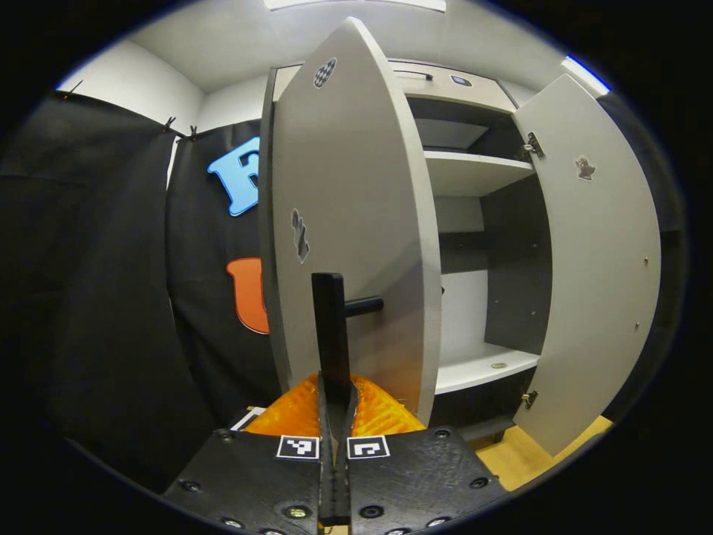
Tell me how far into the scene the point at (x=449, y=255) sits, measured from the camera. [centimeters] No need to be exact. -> 59 cm
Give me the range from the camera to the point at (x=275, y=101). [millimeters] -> 301 mm
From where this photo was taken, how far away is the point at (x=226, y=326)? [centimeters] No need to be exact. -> 75 cm
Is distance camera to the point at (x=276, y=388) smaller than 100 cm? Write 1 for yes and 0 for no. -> 1
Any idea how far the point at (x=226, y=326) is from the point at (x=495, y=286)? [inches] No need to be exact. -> 35 in
